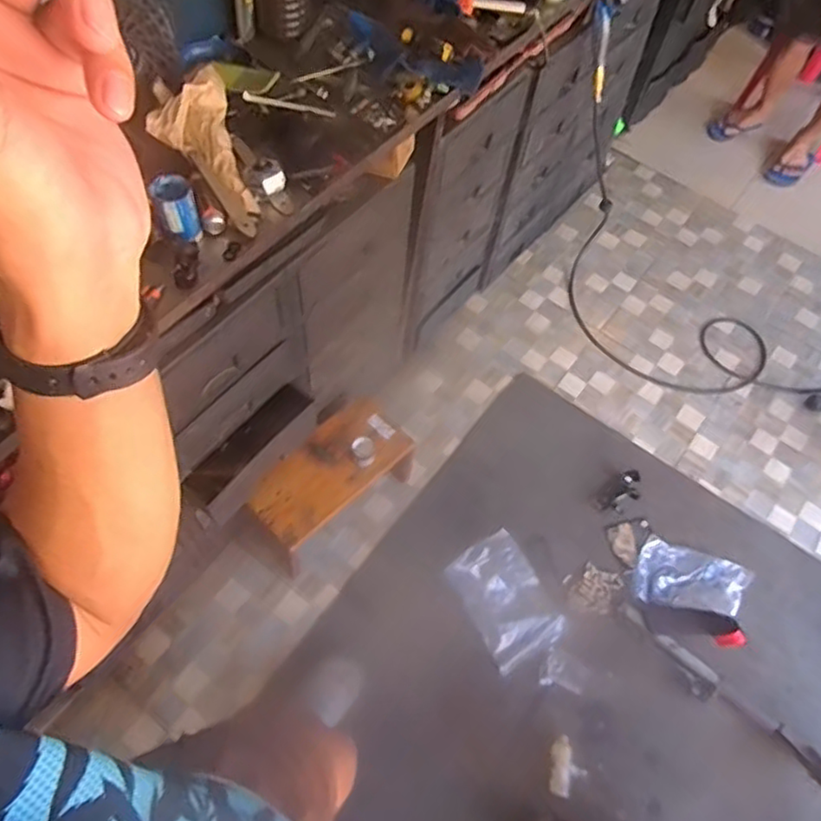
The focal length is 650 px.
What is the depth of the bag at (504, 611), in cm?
161.1
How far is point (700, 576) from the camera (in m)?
1.64
